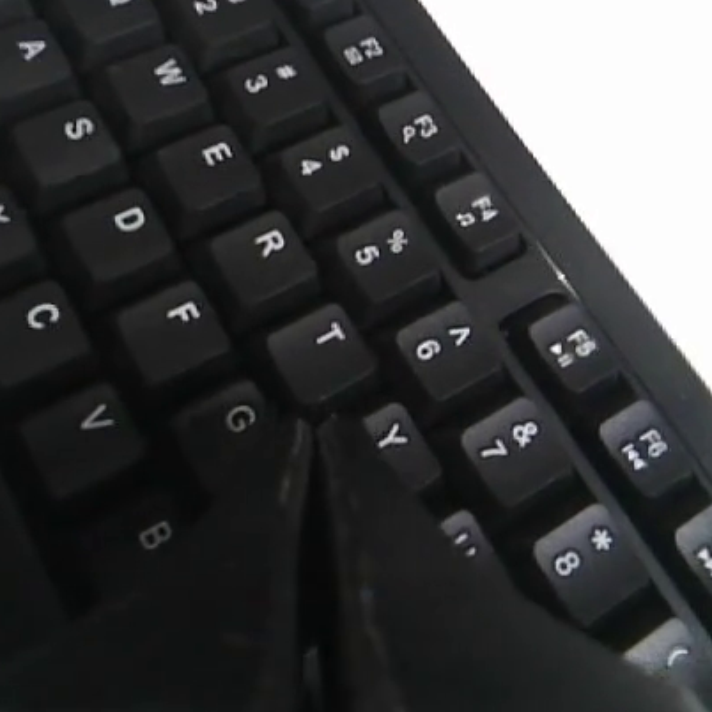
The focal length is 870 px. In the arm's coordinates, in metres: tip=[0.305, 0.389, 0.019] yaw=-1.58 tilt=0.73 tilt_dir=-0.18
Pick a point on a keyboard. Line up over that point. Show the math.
Keyboard: pixel (116, 176)
Where the gripper would land: (303, 532)
Error right in the image: about -0.032 m
Error up in the image: about 0.058 m
Image right, in the arm's axes = (cos(yaw), sin(yaw)) = (cos(-1.58), sin(-1.58)) = (-0.009, -1.000)
Image up, in the arm's axes = (-sin(yaw), cos(yaw)) = (1.000, -0.009)
Move = error right * image right + error up * image up = -0.032 * (-0.009, -1.000) + 0.058 * (1.000, -0.009) = (0.058, 0.031) m
New position = tip + move = (0.305, 0.389) + (0.058, 0.031) = (0.363, 0.420) m
Distance to move = sqrt(0.058^2 + 0.031^2) = 0.066 m
Lined up before the move (within 0.02 m)? 0.066 >= 0.02, so no
